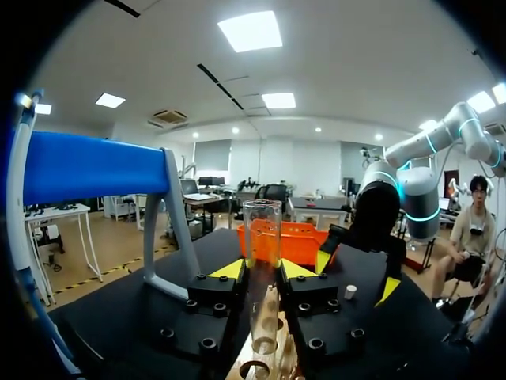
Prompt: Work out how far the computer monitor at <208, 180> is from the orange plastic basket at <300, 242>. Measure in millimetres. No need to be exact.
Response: 5653

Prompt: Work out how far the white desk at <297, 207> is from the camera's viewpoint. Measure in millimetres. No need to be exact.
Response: 1753

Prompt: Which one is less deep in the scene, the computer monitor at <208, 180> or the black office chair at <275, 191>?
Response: black office chair

